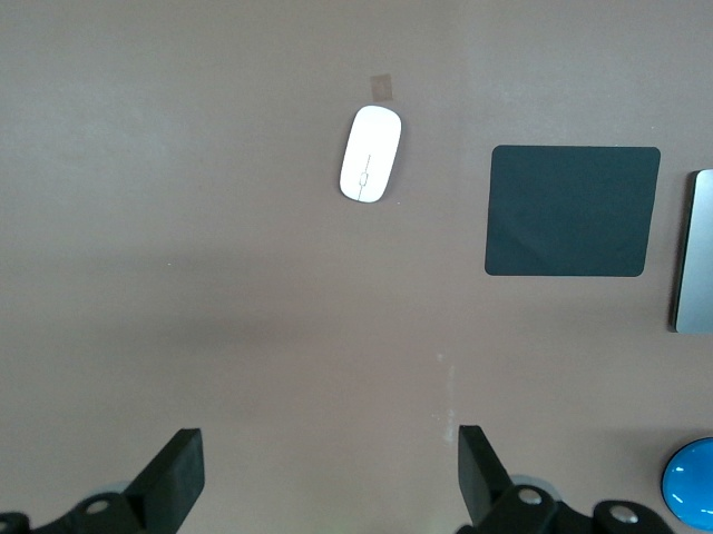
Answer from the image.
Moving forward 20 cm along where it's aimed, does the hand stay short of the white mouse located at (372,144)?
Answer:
Yes.
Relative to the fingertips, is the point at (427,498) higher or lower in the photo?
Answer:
Lower.
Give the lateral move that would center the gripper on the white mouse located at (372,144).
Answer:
Right 25 mm.
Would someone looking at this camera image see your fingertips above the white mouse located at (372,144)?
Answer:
No.
